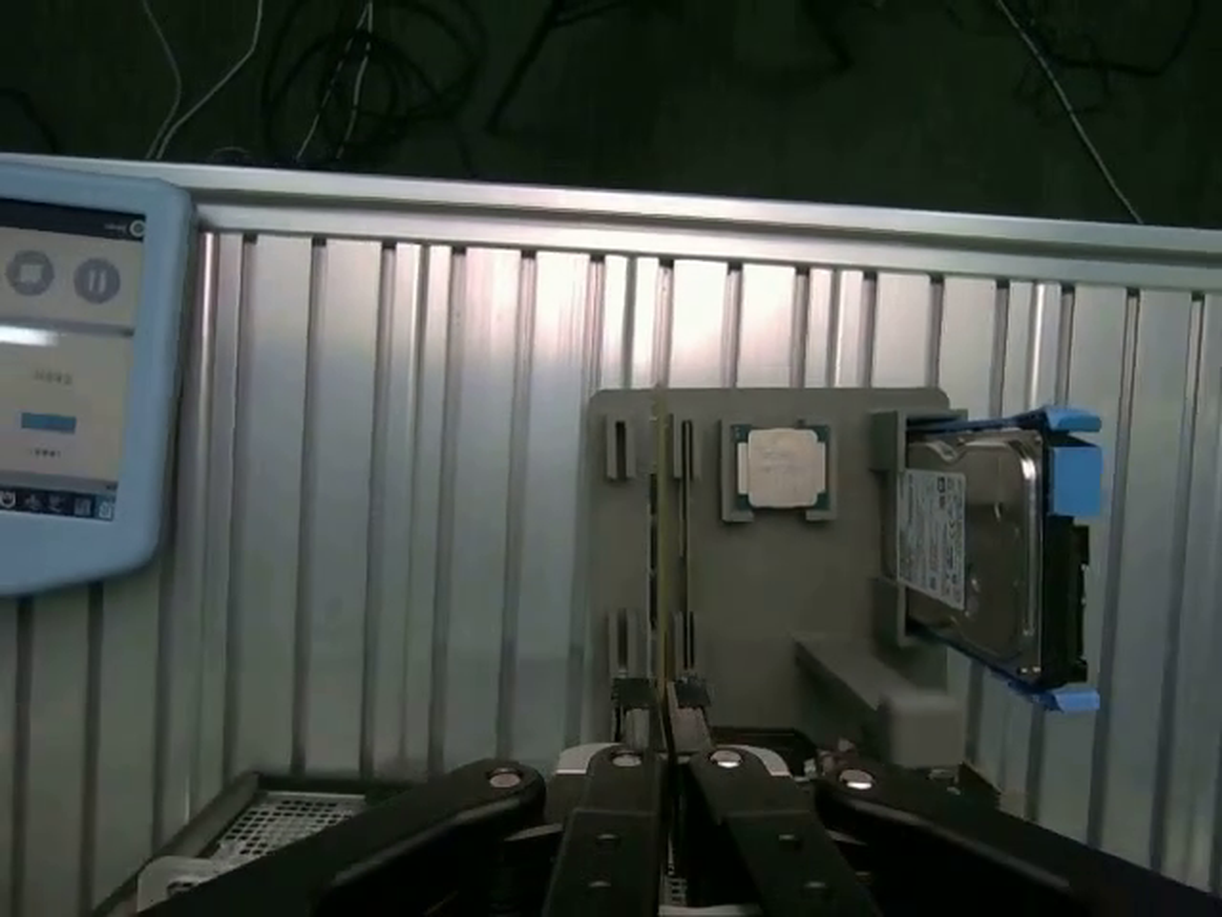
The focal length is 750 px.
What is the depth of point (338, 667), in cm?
43.5
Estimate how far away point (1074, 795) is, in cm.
45.3
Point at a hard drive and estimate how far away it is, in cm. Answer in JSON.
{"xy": [990, 539], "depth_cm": 31.8}
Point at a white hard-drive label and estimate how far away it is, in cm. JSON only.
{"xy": [930, 495], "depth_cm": 37.0}
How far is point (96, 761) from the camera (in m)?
0.433
